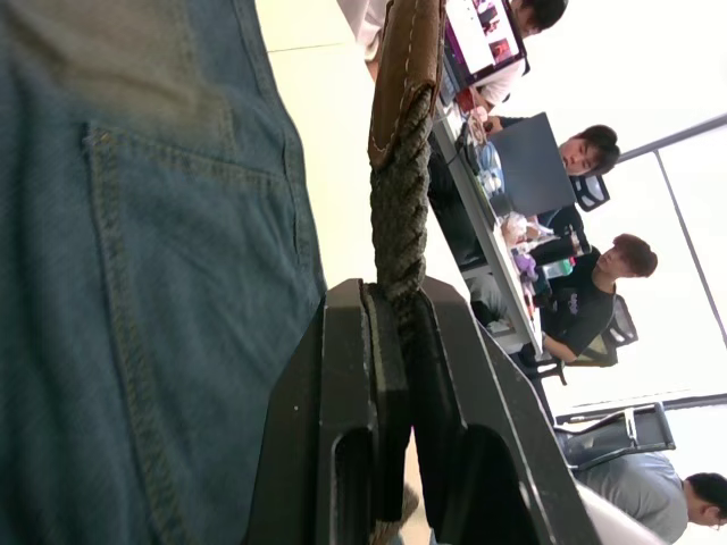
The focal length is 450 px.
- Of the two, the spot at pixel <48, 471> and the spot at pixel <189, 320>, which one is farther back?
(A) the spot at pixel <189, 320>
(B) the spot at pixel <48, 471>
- (A) the spot at pixel <189, 320>
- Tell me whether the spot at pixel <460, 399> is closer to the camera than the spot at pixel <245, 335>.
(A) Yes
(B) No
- (A) Yes
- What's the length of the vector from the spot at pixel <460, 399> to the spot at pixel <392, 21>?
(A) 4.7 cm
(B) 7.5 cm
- (B) 7.5 cm
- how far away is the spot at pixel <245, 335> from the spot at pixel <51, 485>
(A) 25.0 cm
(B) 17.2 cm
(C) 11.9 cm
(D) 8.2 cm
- (C) 11.9 cm
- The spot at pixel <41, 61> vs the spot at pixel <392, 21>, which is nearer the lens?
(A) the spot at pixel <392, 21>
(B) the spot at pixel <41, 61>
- (A) the spot at pixel <392, 21>
